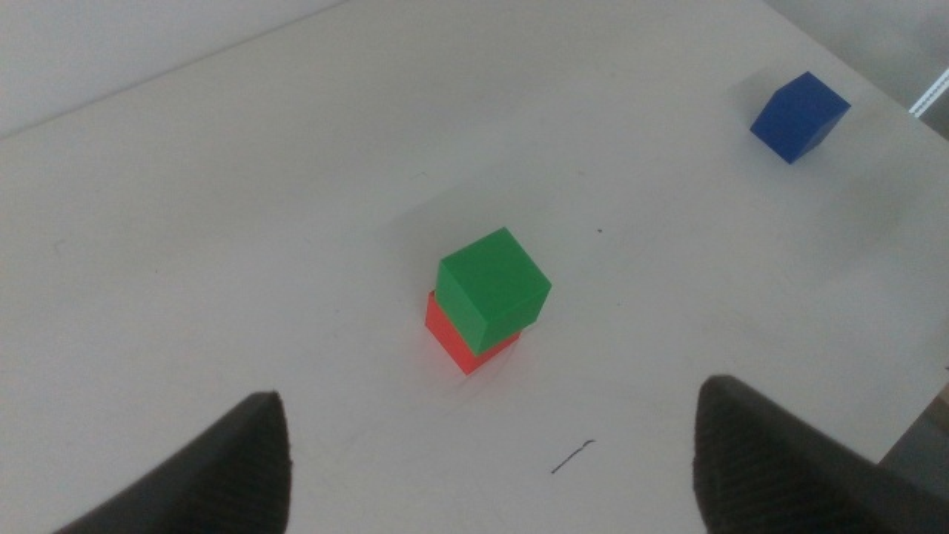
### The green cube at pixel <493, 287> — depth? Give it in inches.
~16.3 inches

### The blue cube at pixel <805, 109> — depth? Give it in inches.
~23.9 inches

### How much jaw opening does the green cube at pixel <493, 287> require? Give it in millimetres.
~68 millimetres

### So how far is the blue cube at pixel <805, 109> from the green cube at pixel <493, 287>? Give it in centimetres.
~37.8 centimetres

